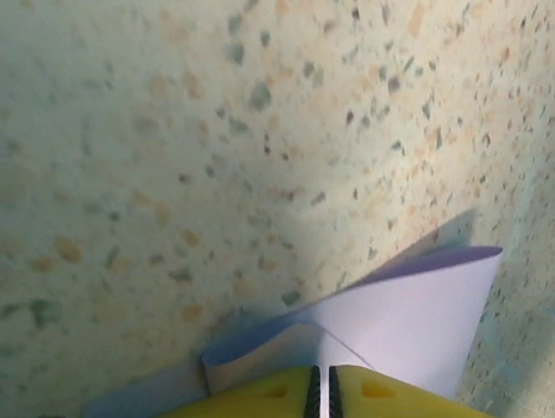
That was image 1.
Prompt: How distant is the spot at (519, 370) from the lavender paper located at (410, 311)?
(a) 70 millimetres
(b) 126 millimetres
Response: (b) 126 millimetres

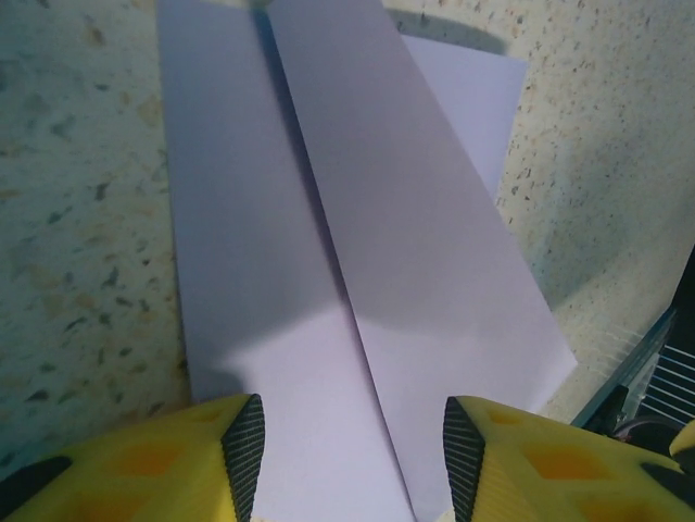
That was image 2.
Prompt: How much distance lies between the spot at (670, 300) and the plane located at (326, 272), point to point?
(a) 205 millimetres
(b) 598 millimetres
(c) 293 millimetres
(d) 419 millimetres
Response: (b) 598 millimetres

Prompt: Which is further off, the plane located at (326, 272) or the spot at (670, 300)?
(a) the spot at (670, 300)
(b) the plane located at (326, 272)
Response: (a) the spot at (670, 300)

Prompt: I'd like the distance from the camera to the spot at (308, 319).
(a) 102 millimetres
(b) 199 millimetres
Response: (a) 102 millimetres

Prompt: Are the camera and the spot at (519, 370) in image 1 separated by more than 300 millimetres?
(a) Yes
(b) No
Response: (b) No

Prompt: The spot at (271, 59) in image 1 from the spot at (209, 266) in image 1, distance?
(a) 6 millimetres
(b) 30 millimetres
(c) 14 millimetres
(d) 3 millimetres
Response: (b) 30 millimetres

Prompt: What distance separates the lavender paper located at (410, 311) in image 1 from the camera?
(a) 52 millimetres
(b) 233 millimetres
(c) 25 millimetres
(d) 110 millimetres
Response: (d) 110 millimetres

